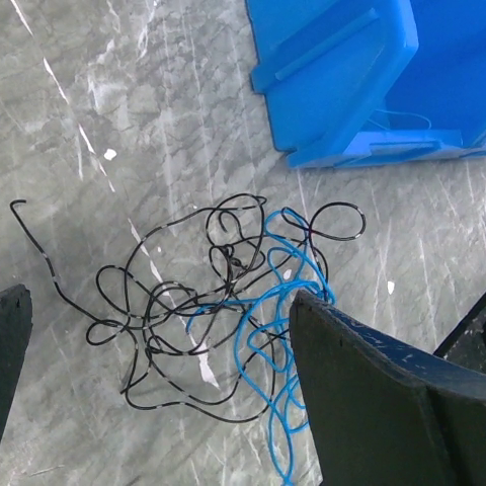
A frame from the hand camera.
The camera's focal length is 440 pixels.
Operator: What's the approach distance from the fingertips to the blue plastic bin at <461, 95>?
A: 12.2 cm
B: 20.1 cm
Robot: B
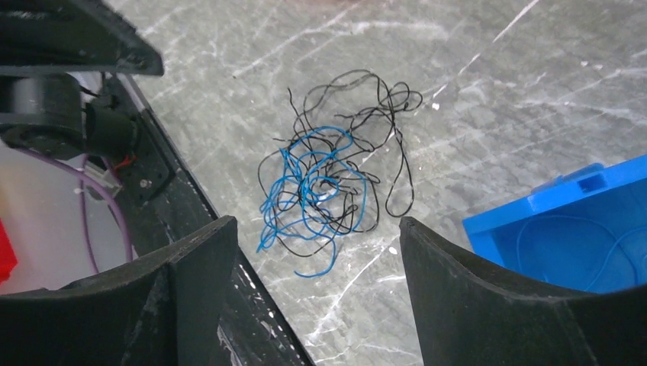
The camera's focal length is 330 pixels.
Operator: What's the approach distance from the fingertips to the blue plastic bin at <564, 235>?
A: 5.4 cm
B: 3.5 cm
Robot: A
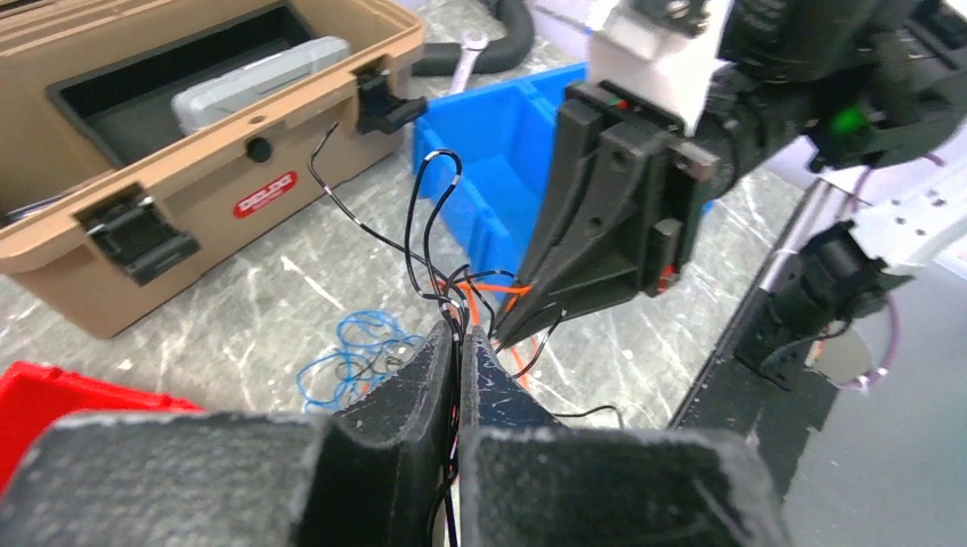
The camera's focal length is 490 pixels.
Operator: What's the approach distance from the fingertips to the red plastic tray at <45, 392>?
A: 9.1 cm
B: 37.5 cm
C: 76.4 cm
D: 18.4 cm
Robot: A
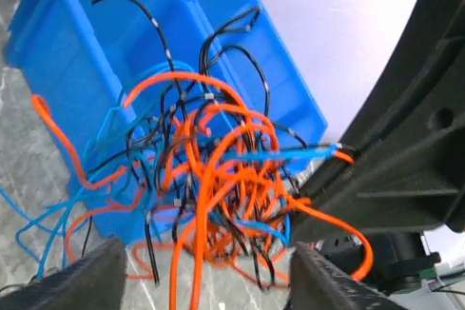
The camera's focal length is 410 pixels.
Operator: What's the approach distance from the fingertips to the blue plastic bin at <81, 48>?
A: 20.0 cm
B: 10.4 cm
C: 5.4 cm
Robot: A
